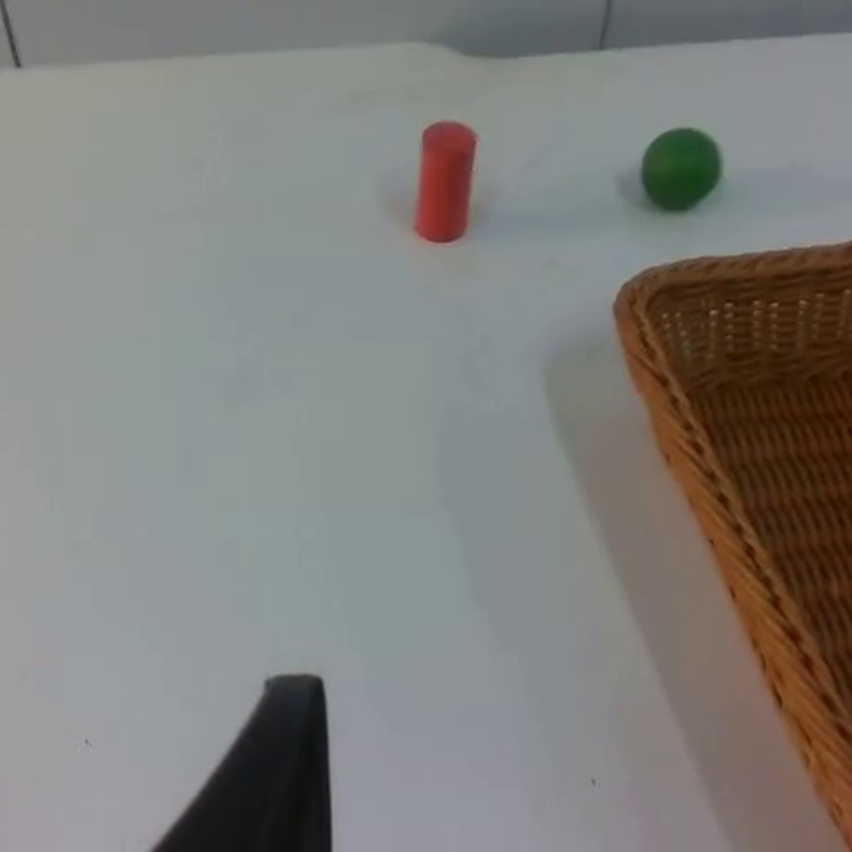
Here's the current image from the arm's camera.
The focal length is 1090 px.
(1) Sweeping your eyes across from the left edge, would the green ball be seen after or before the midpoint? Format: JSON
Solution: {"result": "after"}
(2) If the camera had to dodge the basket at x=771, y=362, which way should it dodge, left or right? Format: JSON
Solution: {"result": "left"}
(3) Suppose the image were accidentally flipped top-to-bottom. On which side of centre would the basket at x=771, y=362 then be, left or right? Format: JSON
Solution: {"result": "right"}
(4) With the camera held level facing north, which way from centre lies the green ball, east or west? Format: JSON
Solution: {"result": "east"}
